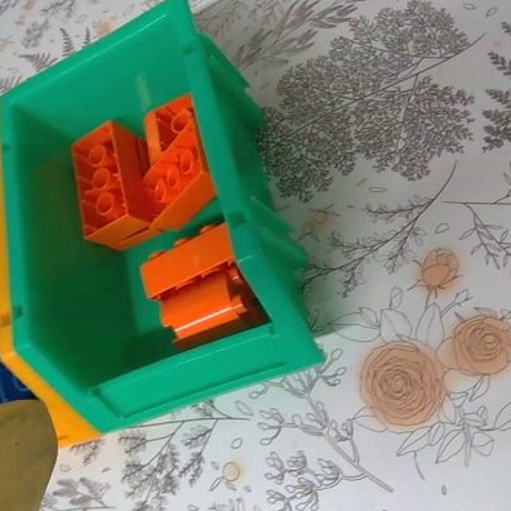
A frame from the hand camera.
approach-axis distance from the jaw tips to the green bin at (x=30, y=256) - 0.138 meters
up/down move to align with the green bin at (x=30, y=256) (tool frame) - down 0.038 meters
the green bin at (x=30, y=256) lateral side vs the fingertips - left
